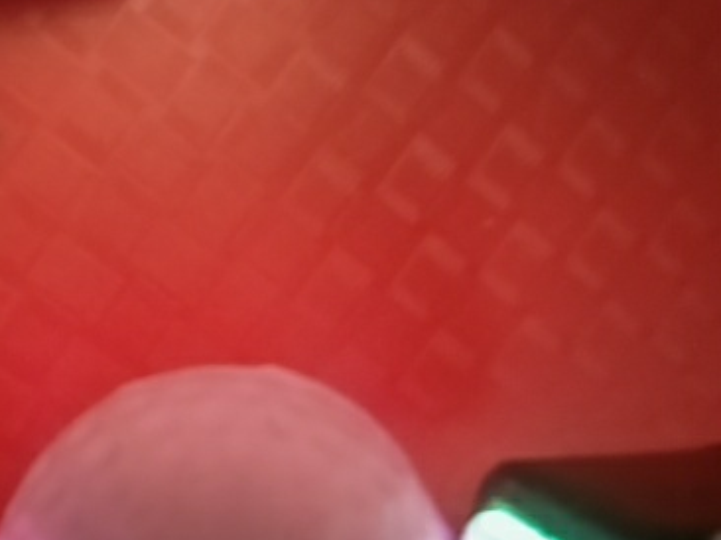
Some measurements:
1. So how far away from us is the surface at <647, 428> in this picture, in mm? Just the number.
97
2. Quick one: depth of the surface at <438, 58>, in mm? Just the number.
89
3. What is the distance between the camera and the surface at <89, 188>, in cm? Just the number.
7.7
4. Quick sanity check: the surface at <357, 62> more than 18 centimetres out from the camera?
nope
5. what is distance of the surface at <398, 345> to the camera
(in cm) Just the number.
8.8
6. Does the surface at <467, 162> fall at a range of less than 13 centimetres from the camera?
yep
